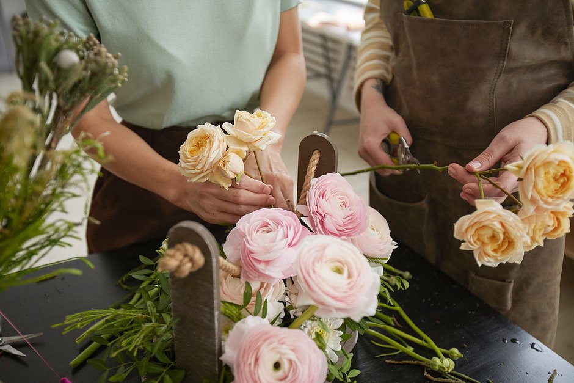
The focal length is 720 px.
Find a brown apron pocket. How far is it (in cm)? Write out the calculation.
Position in the image: (449, 77)
Edge pixels: (448, 143), (450, 20)
Span in pixels = sqrt((450 - 448)^2 + (143 - 20)^2) = 123 px
Actual span: about 21.5 cm
Distance from the camera = focal length * actual span / span in pixels = 720 * 21.5 / 123 = 125.9 cm
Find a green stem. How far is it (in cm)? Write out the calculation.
Position in the image: (399, 168)
Edge pixels: (340, 173), (447, 166)
Span in pixels = sqrt((447 - 340)^2 + (173 - 166)^2) = 107 px
Actual span: about 15.3 cm
Distance from the camera = focal length * actual span / span in pixels = 720 * 15.3 / 107 = 103.0 cm
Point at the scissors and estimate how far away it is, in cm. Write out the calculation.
Position in the image: (399, 150)
Edge pixels: (386, 136), (420, 173)
Span in pixels = sqrt((420 - 386)^2 + (173 - 136)^2) = 50 px
Actual span: about 9.1 cm
Distance from the camera = focal length * actual span / span in pixels = 720 * 9.1 / 50 = 131.0 cm
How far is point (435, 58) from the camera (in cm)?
126.0
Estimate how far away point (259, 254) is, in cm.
88.0
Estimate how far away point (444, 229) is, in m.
1.37
